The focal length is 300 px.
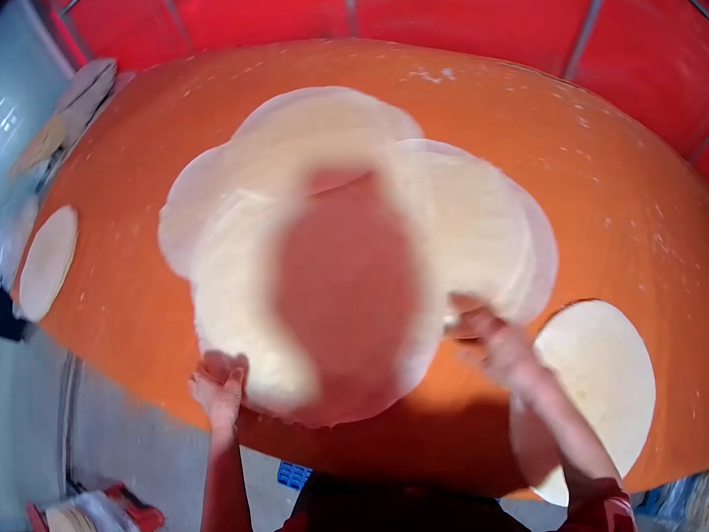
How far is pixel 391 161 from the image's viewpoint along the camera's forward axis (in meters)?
0.58

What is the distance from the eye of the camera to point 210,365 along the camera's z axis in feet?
1.45

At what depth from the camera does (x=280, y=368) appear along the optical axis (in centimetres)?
43.8

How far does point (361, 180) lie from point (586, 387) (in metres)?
0.57

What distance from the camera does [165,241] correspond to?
566 mm

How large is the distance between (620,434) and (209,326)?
0.81m

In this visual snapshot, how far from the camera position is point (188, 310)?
498 millimetres

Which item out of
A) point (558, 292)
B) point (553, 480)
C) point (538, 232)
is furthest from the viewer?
point (538, 232)

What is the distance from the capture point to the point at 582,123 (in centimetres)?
64.9

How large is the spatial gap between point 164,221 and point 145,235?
6.4cm

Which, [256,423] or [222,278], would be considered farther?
[222,278]

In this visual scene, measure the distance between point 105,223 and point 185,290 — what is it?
0.43m

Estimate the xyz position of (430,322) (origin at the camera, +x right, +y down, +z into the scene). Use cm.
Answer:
(11.7, 8.6, 45.1)

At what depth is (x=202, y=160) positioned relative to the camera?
634mm

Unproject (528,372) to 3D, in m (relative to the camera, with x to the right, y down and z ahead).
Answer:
(0.199, 0.116, 0.287)

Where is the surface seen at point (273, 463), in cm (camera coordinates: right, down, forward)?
(-37.6, 88.3, 111.3)

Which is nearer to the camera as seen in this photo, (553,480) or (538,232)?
(553,480)

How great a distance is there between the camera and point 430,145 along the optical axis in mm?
590

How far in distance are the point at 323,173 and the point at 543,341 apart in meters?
0.51

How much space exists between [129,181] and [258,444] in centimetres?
79.7

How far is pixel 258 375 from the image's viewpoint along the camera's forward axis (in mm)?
440

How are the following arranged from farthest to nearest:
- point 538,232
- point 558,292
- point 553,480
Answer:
point 538,232 → point 558,292 → point 553,480

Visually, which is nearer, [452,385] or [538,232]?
[452,385]
